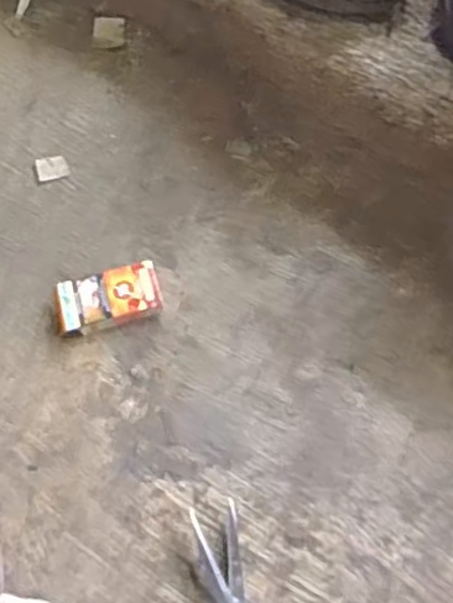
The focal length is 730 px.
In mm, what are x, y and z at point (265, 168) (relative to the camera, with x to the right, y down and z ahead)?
(45, -153, 829)

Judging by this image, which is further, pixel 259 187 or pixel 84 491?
pixel 259 187

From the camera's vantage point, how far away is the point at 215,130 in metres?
0.846

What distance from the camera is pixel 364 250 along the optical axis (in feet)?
2.633

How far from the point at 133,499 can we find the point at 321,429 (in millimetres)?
188

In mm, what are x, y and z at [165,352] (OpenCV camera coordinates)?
(-62, 50, 747)

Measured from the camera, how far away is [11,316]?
75.4 centimetres

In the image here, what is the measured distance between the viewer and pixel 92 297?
2.439 feet

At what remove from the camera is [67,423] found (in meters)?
0.718

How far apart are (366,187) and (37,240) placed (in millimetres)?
365

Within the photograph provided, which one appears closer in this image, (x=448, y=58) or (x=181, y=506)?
(x=181, y=506)

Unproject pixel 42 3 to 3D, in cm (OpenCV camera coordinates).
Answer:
(-24.6, -40.0, 91.6)

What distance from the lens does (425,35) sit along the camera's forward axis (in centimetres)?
82.5

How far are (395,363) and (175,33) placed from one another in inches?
18.27

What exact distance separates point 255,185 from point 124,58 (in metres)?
0.246

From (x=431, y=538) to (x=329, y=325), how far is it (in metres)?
0.207

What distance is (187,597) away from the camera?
26.34 inches

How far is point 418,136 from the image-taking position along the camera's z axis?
765 millimetres

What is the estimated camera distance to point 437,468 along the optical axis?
72.3 centimetres

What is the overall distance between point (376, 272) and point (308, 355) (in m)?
0.119

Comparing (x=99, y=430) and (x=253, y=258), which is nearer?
(x=99, y=430)
